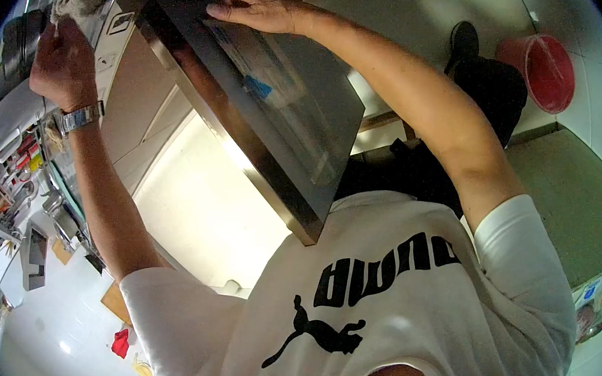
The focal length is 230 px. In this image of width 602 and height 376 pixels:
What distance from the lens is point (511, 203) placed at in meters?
0.13

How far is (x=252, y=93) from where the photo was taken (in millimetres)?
279

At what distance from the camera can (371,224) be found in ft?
1.06

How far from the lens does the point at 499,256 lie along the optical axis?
0.430ft

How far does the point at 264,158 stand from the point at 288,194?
53 millimetres

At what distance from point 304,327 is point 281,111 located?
271mm

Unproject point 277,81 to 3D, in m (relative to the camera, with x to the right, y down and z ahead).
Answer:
(-0.035, -0.157, 0.310)

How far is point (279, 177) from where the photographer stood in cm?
28.1

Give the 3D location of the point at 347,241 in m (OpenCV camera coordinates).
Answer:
(0.063, 0.073, 0.304)

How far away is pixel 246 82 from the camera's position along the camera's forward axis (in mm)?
278

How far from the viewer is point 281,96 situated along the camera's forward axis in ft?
1.01

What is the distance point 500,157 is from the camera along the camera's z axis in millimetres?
159

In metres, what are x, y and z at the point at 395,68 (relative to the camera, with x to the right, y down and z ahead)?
(0.094, -0.123, 0.196)

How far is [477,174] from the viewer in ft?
0.56

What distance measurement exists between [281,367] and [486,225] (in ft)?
0.77
